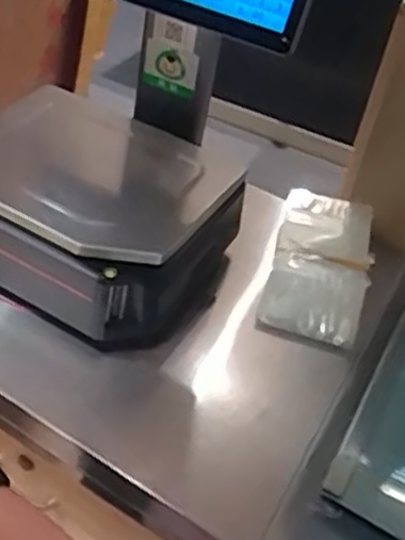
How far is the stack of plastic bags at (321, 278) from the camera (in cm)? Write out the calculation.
Opposite edges: (339, 198), (302, 337)
Physical size ≈ 21.9 cm
Size in the image = √((339 − 302)² + (337 − 198)²) = 144 px
Focal length ≈ 740 px
Distance = focal length × physical size ÷ size in the image = 740 × 21.9 ÷ 144 = 112.5 cm
